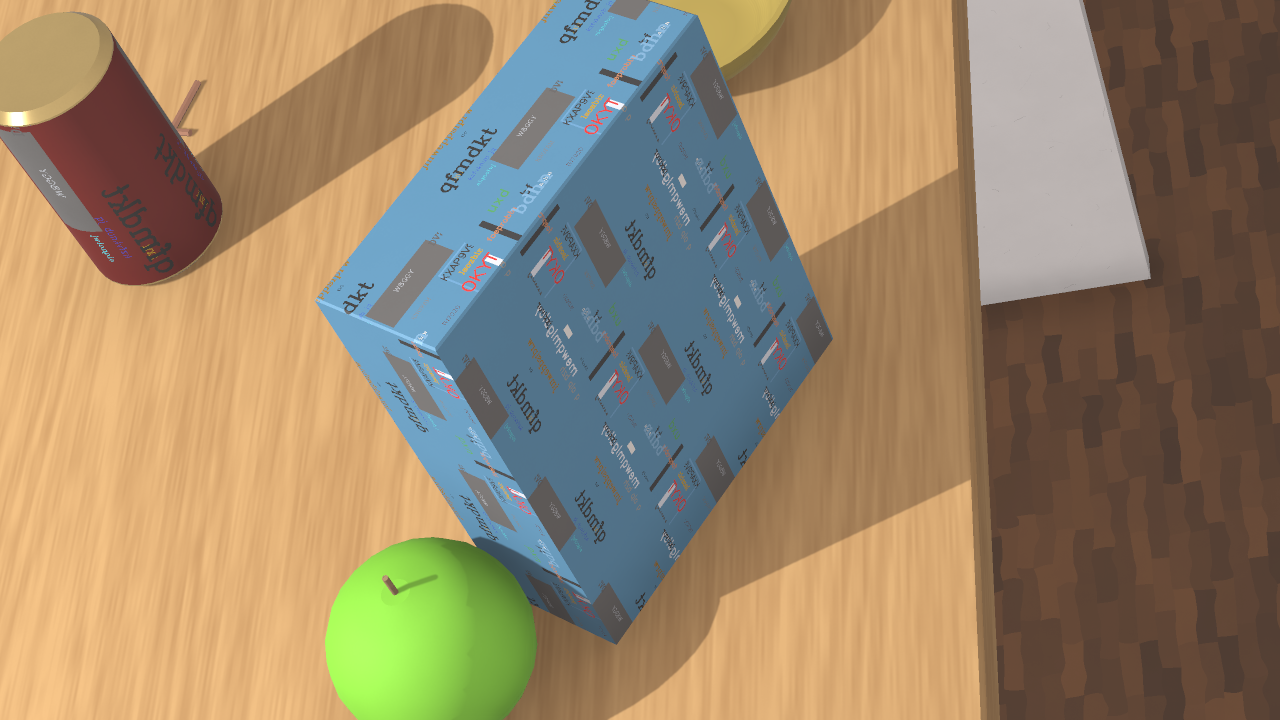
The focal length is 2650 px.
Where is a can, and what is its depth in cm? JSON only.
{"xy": [103, 150], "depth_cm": 115.6}
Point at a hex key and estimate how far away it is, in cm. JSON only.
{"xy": [185, 108], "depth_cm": 128.9}
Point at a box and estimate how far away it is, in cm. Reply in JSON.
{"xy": [586, 307], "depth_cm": 93.9}
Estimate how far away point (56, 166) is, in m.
1.156
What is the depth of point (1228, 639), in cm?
168.9
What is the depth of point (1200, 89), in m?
1.965
